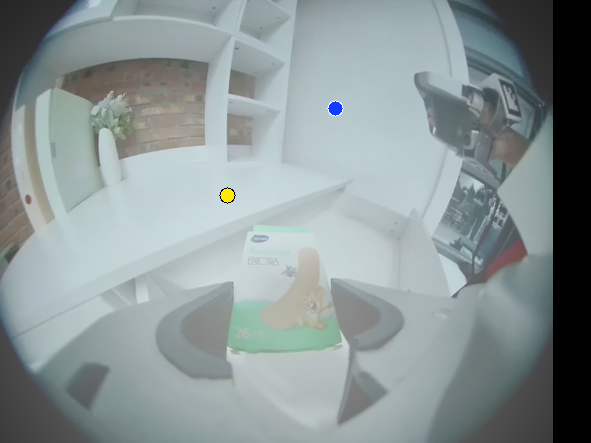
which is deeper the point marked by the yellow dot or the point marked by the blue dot point marked by the blue dot
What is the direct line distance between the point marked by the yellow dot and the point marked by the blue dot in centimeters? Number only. 84.9
